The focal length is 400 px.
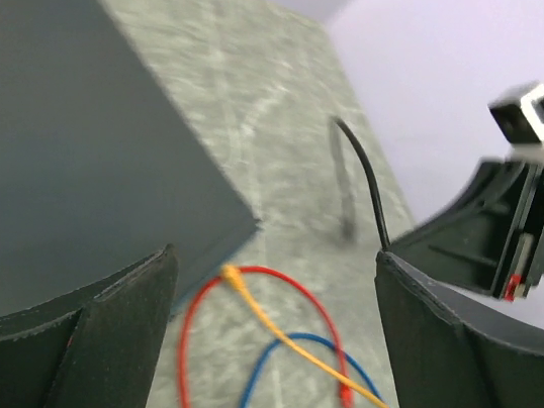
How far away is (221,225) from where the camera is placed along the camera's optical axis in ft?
1.201

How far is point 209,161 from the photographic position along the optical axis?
39.0 cm

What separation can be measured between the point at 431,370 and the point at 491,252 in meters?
0.224

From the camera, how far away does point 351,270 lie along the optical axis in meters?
0.552

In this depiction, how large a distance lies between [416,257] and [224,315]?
0.627 ft

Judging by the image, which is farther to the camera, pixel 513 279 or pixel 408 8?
pixel 408 8

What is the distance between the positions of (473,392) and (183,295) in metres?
0.267

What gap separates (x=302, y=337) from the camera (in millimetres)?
433

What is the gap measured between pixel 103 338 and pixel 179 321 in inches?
10.41

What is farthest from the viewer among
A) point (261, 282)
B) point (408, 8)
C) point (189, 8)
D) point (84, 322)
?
point (408, 8)

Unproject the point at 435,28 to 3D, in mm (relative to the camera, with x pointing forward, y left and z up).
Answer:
(721, -303, 325)

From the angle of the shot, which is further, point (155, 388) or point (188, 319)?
point (188, 319)

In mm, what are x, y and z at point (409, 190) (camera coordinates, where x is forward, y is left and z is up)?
(789, -277, 27)

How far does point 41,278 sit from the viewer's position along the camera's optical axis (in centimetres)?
24.9

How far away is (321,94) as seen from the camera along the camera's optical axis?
71.0 centimetres

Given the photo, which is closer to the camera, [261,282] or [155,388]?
[155,388]

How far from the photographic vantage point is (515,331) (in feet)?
0.240

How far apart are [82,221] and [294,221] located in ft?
0.921

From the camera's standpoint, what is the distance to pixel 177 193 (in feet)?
1.139

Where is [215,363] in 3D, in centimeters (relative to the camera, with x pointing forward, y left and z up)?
(35.2, 5.0, -14.2)

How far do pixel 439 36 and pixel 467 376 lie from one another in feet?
2.567

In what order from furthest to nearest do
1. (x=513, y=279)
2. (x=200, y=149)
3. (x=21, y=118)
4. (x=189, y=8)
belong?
1. (x=189, y=8)
2. (x=200, y=149)
3. (x=21, y=118)
4. (x=513, y=279)

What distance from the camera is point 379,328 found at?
54.0 centimetres
